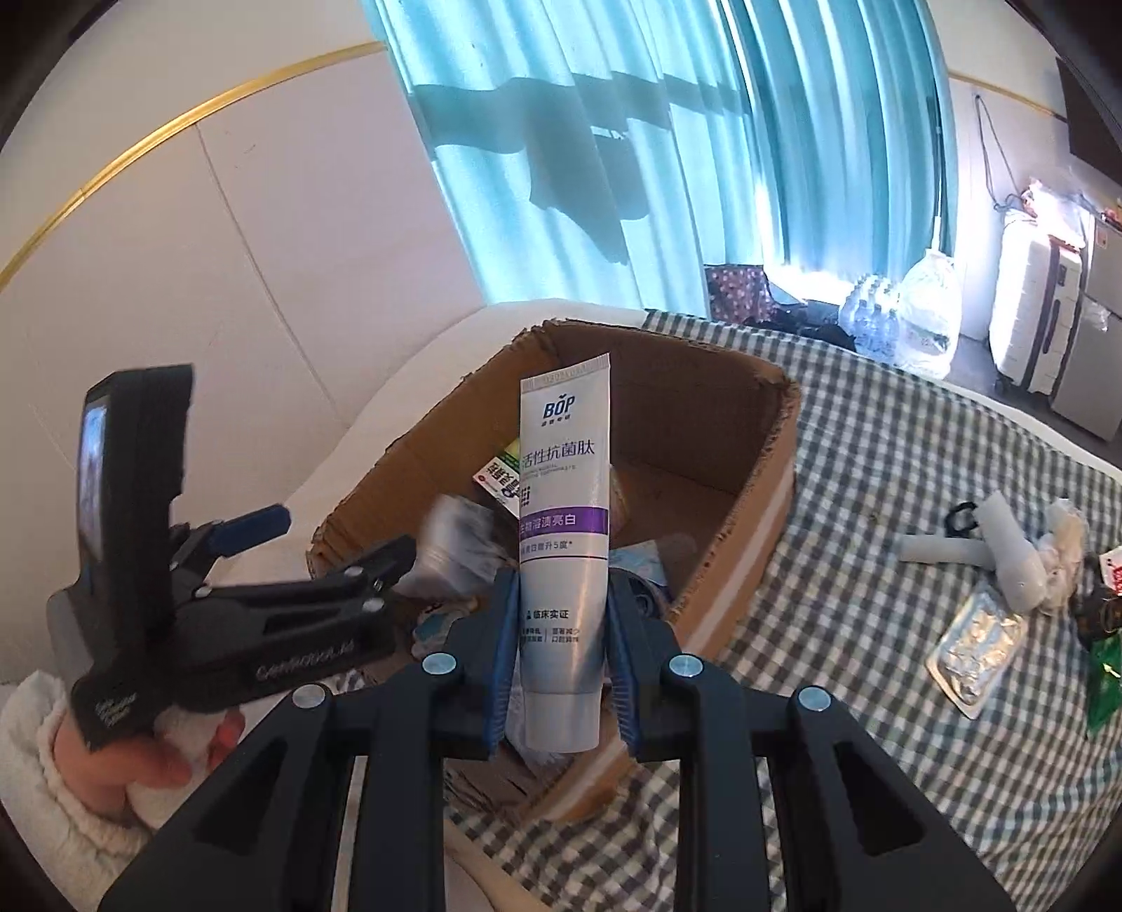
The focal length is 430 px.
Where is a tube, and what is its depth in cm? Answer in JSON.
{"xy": [566, 407], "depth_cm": 12.6}
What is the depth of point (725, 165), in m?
1.317
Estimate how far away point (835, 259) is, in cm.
156.5
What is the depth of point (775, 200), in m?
1.526
